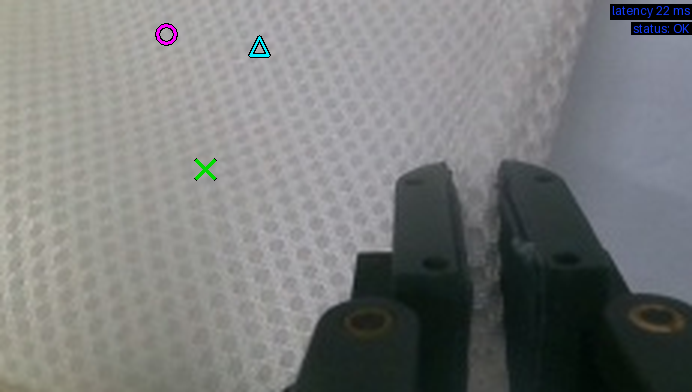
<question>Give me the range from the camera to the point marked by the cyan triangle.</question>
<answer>0.156 m</answer>
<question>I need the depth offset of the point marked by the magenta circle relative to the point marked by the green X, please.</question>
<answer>0.030 m</answer>
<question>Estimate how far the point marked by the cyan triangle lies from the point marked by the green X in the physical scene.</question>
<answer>0.036 m</answer>
